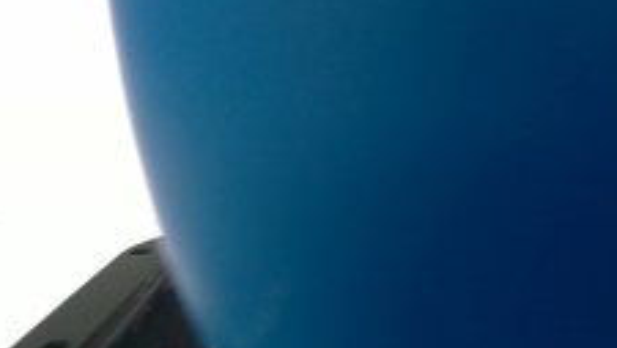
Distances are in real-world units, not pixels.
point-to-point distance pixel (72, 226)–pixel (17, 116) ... 6.7 centimeters.
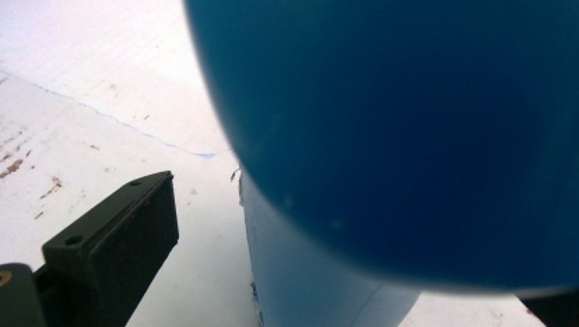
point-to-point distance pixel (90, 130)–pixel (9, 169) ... 5.0 centimeters.
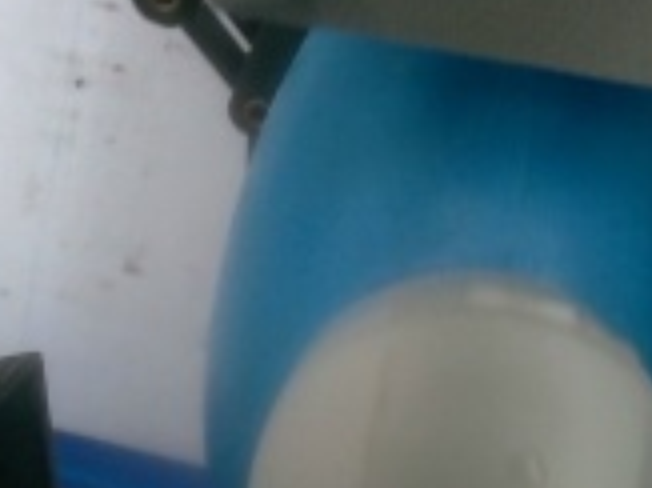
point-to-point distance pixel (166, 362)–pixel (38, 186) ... 9.0 centimeters.
